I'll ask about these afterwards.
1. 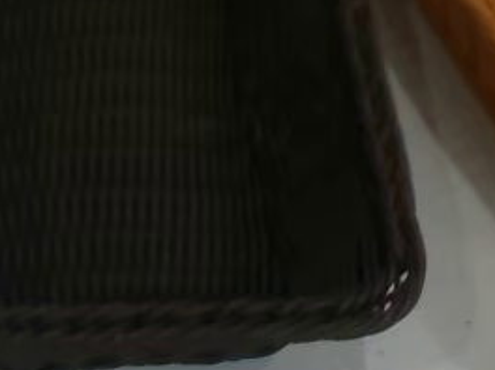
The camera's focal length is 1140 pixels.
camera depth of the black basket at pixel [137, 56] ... 0.57 m
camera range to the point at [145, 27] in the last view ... 0.59 m
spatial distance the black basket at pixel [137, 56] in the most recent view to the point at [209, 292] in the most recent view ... 0.13 m
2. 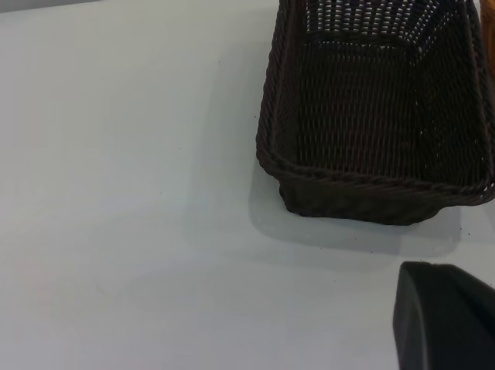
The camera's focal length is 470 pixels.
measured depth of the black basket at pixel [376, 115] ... 0.53 m
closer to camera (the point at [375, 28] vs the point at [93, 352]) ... The point at [93, 352]
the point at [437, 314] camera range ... 0.10 m
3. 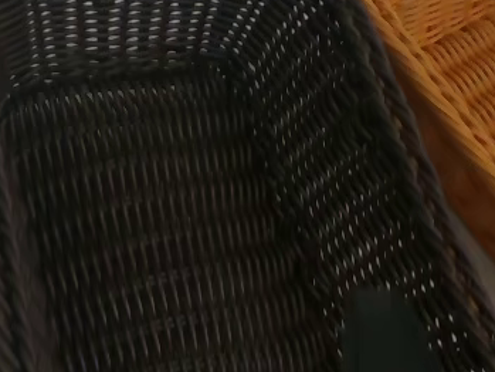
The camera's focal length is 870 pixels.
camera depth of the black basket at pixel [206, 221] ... 0.46 m
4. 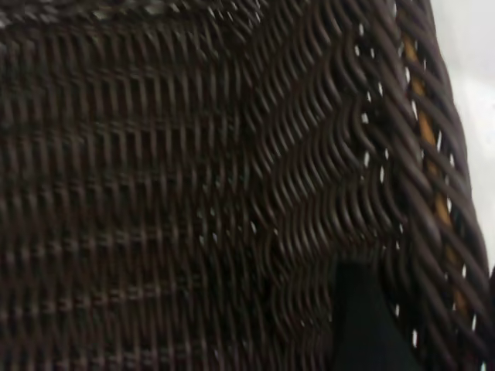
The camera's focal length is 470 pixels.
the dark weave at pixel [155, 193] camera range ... 0.23 m
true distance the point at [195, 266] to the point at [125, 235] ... 0.04 m
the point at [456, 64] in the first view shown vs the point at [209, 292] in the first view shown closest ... The point at [209, 292] in the first view shown
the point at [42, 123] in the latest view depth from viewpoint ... 0.23 m
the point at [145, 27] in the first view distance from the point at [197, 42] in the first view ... 0.03 m
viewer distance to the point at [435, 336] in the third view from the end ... 0.09 m
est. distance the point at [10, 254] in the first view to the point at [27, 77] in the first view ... 0.10 m
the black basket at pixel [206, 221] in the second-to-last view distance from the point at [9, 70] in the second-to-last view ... 0.13 m
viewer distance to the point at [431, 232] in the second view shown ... 0.46 m
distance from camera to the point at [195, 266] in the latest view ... 0.22 m
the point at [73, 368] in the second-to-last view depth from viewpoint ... 0.40 m
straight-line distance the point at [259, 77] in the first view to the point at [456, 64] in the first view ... 0.11 m
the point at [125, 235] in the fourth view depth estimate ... 0.23 m
